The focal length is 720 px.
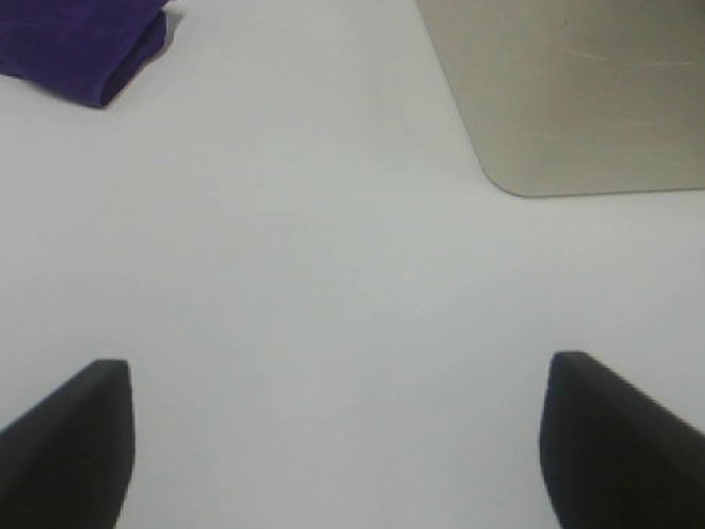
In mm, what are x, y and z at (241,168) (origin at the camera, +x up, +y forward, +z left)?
(65, 482, 75)

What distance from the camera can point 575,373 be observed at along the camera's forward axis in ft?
0.36

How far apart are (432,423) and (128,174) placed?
0.825 feet

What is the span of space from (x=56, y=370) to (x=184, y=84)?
0.24 metres

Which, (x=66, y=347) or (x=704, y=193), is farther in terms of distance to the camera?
(x=704, y=193)

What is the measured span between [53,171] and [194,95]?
11.5 centimetres

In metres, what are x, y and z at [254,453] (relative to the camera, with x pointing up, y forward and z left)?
(-0.096, 0.372, 0.050)

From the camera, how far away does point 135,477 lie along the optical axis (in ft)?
1.18

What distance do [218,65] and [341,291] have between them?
0.22 meters

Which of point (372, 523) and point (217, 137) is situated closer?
point (372, 523)

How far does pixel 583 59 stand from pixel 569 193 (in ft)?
0.40

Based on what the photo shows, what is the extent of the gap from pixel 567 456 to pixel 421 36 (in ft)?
1.71

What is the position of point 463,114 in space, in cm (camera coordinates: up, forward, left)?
(11.0, 52.3, -8.1)

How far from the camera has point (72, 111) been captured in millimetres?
498

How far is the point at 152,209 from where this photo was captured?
0.46 m

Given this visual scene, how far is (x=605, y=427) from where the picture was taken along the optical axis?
100mm

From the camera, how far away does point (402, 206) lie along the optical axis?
0.48m

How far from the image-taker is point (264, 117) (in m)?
0.51

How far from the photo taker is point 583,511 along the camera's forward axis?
0.359ft

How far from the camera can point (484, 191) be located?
1.626ft

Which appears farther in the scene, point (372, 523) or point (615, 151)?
point (615, 151)
